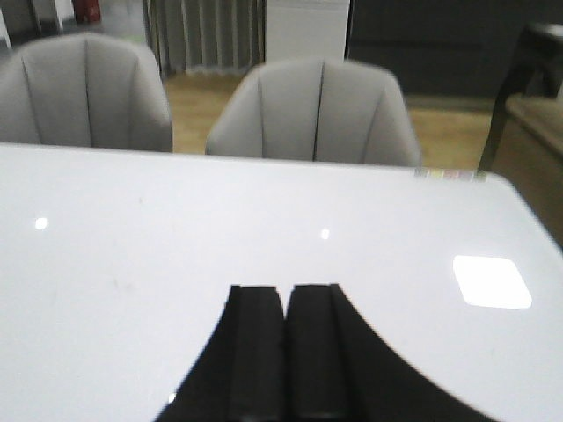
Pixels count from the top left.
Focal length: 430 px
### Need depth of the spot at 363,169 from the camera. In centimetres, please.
88.7

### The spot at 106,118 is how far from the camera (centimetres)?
118.6

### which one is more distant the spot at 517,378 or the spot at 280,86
spot at 280,86

